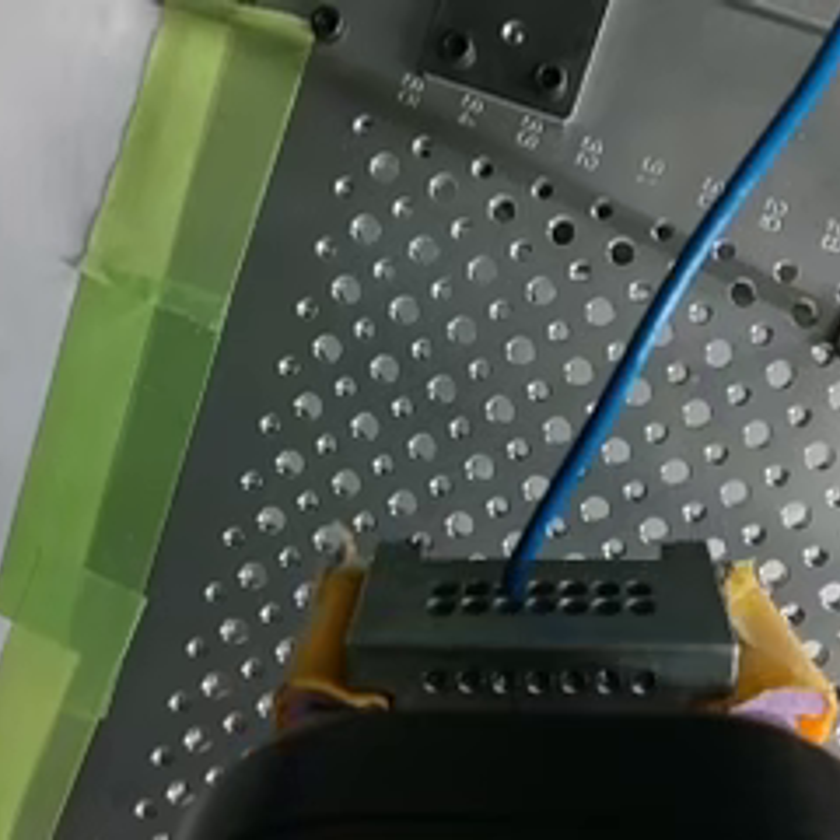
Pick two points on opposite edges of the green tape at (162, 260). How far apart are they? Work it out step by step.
Actual size ≈ 4.8 cm
Edges: (47, 406), (185, 447)
Size in pixels = √((185 − 47)² + (447 − 406)²) = 144 px
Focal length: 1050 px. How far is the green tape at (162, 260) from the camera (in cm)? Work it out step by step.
Depth = focal length × actual size / size in pixels = 1050 × 4.8 / 144 = 35.0 cm
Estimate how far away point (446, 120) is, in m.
0.332
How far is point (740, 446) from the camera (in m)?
0.333
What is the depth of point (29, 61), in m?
0.345
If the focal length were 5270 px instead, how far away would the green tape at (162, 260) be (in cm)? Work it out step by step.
Depth = focal length × actual size / size in pixels = 5270 × 4.8 / 144 = 175.7 cm
